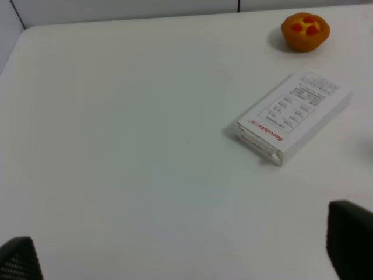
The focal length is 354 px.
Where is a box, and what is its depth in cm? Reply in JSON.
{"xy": [294, 117], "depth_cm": 45.7}
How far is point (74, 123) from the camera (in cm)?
52.3
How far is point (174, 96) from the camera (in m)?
0.55
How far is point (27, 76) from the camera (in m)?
0.60
